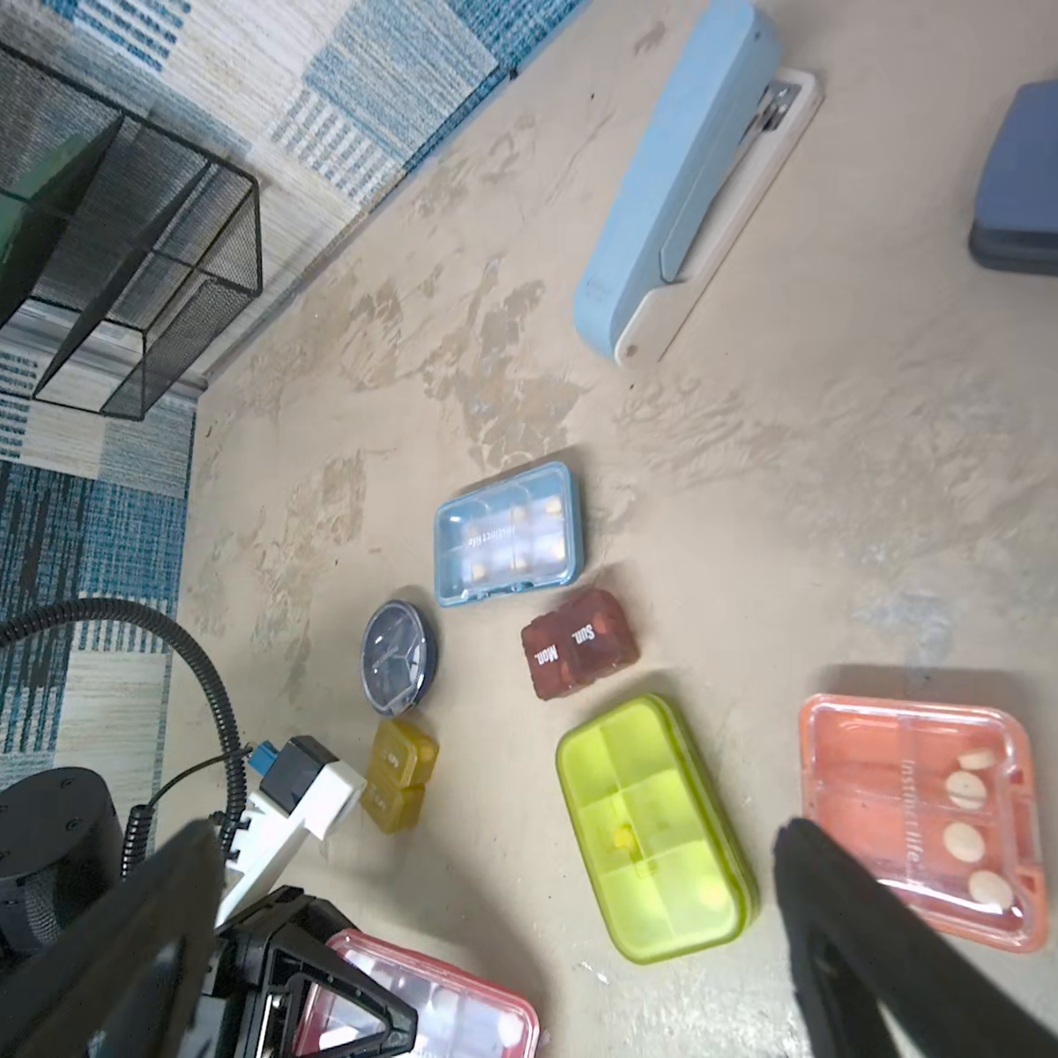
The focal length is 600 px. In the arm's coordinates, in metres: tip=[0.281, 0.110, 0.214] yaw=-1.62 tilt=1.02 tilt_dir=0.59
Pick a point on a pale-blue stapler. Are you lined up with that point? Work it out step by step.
Pale-blue stapler: at (734, 108)
Going straight down, the gripper lands at: (849, 781)
Offset right in the image ≈ 0.004 m
Offset up in the image ≈ 0.268 m
Image right, in the arm's axes = (cos(yaw), sin(yaw)) = (cos(-1.62), sin(-1.62)) = (-0.049, -0.999)
Image up, in the arm's axes = (-sin(yaw), cos(yaw)) = (0.999, -0.049)
Move = offset right * image right + offset up * image up = 0.004 * (-0.049, -0.999) + 0.268 * (0.999, -0.049) = (0.268, -0.017) m
New position = tip + move = (0.281, 0.110) + (0.268, -0.017) = (0.549, 0.093) m
Length of the move = sqrt(0.268^2 + (-0.017)^2) = 0.269 m
Lined up (within 0.02 m)? 0.269 >= 0.02, so no
